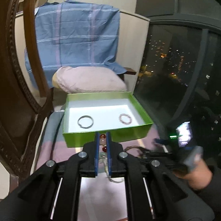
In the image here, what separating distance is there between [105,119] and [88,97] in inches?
4.60

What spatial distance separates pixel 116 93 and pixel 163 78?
2.383ft

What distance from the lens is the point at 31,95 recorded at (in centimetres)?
21.2

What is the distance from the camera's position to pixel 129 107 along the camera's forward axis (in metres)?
0.475

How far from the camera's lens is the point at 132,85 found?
1369 millimetres

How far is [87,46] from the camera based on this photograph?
0.875 meters

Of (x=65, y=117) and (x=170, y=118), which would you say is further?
(x=170, y=118)

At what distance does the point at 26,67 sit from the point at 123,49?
1.003m

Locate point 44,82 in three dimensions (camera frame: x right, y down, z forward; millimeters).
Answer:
(-221, -95, 293)

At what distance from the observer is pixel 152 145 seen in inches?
13.33

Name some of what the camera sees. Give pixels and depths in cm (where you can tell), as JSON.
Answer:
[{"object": "green box", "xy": [119, 136], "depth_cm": 30.9}, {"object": "silver bangle", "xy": [85, 121]}, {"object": "pale pink bead bracelet", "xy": [125, 118]}]

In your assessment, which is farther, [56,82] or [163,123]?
[163,123]

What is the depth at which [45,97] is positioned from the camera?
1.014 feet

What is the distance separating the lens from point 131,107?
1.501 ft

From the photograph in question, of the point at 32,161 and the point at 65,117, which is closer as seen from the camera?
the point at 32,161

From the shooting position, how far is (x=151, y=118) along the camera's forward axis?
44.03 inches

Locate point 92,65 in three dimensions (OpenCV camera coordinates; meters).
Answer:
(-0.168, -0.448, 0.952)

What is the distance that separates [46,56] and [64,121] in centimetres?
83.0
